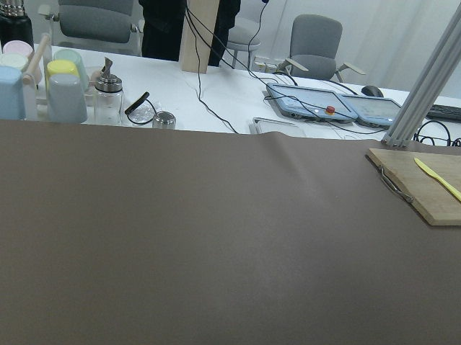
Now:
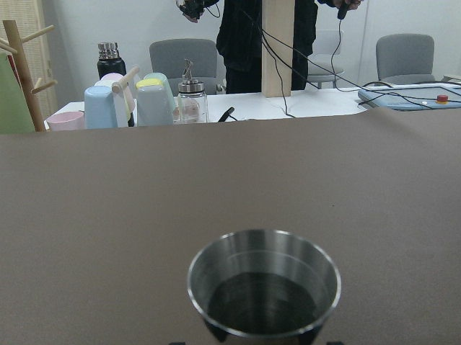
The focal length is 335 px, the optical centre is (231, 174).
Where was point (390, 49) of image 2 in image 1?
[304, 28]
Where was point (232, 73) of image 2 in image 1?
[151, 29]
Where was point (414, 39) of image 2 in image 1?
[326, 24]
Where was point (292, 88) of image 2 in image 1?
[208, 64]
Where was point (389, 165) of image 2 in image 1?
[269, 205]
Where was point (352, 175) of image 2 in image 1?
[239, 214]
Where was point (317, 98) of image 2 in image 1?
[230, 81]
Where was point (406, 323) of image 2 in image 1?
out of view
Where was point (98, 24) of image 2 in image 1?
out of view
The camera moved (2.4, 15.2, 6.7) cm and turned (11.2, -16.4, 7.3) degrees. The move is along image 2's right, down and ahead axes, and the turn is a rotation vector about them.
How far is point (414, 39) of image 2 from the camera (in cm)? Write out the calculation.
In image 1: (326, 24)
Lens distortion: small
Without the rotation = (326, 24) rotated by (-11.2, 16.4, -7.3) degrees = (412, 67)
Disparity in y = 67 - 39 = 28 px
Pixels from centre = 67 - 174 = -107 px
Depth = (focal length · move down - pixels from centre · move ahead) / disparity = (335 · 15.2 - (-107) · 6.7) / 28 = (5092 - (-716.9)) / 28 = 5808.9 / 28 = 207.5 cm
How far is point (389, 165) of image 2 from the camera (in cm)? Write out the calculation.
In image 1: (269, 205)
Lens distortion: small
Without the rotation = (269, 205) rotated by (-11.2, 16.4, -7.3) degrees = (385, 266)
Disparity in y = 266 - 165 = 101 px
Pixels from centre = 266 - 174 = 92 px
Depth = (focal length · move down - pixels from centre · move ahead) / disparity = (335 · 15.2 - 92 · 6.7) / 101 = (5092 - 616.4) / 101 = 4475.6 / 101 = 44.3 cm
